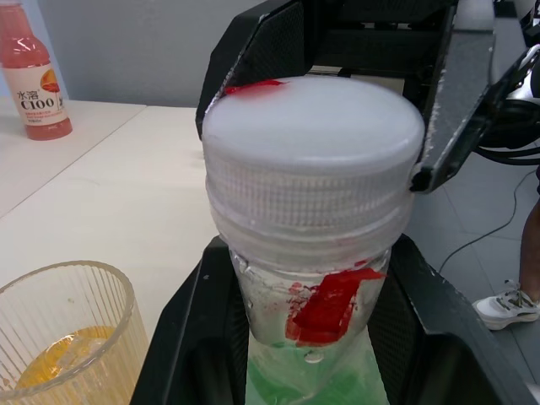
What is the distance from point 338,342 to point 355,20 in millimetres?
94

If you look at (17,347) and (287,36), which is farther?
(17,347)

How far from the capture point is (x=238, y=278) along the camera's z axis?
0.208ft

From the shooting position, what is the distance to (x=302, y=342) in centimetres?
6.7

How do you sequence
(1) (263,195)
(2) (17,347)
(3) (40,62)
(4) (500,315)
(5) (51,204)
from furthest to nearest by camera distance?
1. (4) (500,315)
2. (3) (40,62)
3. (5) (51,204)
4. (2) (17,347)
5. (1) (263,195)

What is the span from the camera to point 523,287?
1023mm

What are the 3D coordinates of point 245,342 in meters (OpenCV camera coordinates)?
(-0.004, 0.029, 0.067)

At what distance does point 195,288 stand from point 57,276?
0.143 m

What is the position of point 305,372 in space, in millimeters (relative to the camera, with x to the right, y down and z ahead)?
(9, 40, 77)

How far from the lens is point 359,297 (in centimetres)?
6.0

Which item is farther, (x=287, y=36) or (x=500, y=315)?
(x=500, y=315)

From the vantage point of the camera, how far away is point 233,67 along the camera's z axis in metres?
0.073

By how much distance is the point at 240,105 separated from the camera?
0.062m

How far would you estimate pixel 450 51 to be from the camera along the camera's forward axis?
65 mm

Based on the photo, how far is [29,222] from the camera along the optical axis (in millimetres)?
340

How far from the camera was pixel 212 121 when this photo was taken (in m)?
0.059

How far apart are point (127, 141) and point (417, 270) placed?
51.3cm

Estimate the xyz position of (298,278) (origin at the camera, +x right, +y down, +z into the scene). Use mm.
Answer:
(5, 13, 57)

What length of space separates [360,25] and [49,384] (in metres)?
0.169

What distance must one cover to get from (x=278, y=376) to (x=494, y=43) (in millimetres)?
88

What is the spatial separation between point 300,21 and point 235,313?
8.0cm

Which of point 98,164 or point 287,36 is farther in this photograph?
point 98,164

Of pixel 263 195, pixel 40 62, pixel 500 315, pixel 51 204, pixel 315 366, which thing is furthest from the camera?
pixel 500 315
